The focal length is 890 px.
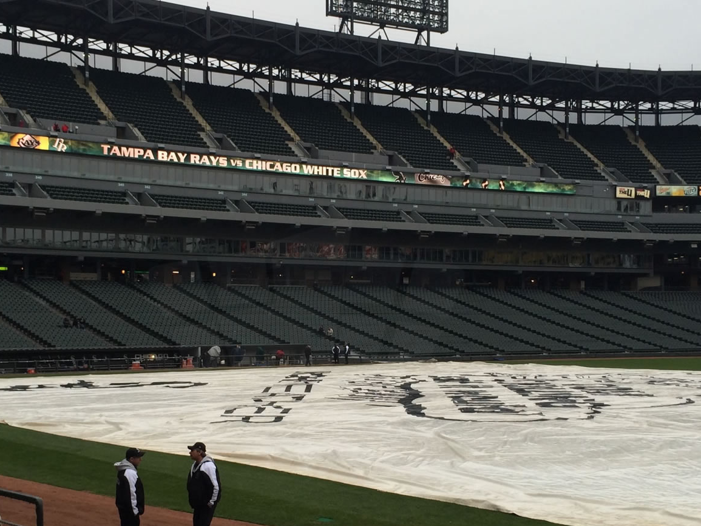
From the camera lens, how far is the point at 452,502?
1783cm

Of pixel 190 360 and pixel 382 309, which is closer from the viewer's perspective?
pixel 190 360

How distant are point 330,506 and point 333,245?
195ft

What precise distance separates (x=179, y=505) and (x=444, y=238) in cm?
6483

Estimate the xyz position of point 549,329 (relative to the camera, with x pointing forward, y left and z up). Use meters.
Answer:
(76.11, -16.79, -5.65)

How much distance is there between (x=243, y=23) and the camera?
2993 inches

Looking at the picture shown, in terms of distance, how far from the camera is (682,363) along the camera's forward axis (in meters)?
62.6

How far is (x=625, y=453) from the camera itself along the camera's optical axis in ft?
73.0

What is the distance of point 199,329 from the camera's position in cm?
6094

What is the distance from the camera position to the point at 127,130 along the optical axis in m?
70.1

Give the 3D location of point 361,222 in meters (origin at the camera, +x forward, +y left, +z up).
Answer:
(74.92, -0.87, 3.30)

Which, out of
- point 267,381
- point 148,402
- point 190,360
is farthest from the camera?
point 190,360

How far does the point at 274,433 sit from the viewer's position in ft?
84.4

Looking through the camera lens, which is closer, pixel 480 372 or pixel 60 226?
pixel 480 372

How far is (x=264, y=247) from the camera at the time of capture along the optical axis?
73684 mm

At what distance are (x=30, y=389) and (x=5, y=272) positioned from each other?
27.4 meters

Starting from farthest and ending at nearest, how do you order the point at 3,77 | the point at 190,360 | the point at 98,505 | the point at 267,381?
the point at 3,77
the point at 190,360
the point at 267,381
the point at 98,505

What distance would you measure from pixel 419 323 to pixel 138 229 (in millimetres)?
23457

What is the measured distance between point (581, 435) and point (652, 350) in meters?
53.4

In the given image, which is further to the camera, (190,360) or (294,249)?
(294,249)

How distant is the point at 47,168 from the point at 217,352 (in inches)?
779

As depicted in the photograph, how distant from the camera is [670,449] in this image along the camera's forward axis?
74.7 ft

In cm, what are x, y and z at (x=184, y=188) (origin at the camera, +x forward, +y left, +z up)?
(6937, 1293, 574)
